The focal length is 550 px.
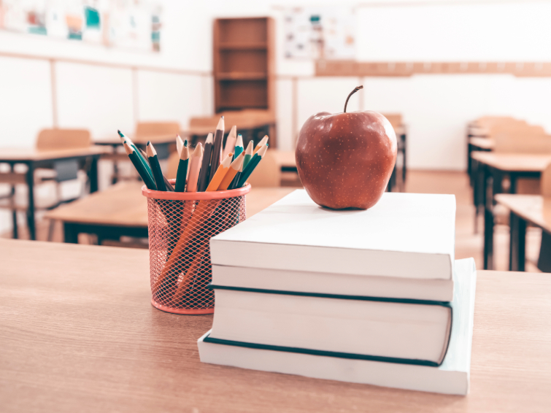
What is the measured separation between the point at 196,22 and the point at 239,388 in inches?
300

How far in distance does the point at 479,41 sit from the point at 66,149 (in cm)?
585

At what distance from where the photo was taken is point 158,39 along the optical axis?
6392 millimetres

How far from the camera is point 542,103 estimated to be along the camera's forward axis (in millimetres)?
7232

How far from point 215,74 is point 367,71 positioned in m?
2.18

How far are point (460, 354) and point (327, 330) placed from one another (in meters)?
0.10

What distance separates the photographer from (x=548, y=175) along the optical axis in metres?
1.83

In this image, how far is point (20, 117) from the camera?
14.3ft

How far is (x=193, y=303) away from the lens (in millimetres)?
557

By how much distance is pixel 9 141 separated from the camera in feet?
14.0

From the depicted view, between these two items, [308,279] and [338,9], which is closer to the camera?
[308,279]

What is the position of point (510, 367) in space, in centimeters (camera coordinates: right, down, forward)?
(18, 13, 42)

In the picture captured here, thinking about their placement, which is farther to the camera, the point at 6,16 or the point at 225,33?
the point at 225,33

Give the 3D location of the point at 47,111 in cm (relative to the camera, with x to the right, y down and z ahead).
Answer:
(-184, -77, 464)

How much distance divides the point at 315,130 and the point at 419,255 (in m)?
0.21

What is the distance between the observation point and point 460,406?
1.22 ft

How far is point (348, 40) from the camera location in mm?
7781

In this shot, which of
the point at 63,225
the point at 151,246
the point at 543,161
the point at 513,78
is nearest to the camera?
the point at 151,246

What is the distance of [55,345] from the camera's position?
50 centimetres

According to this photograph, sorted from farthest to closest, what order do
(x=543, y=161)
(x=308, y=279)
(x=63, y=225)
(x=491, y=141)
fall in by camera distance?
1. (x=491, y=141)
2. (x=543, y=161)
3. (x=63, y=225)
4. (x=308, y=279)

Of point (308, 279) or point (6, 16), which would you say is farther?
point (6, 16)

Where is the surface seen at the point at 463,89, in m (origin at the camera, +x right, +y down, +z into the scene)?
(2.56, -1.60, 7.40)

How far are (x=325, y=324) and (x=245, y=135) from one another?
17.1 ft
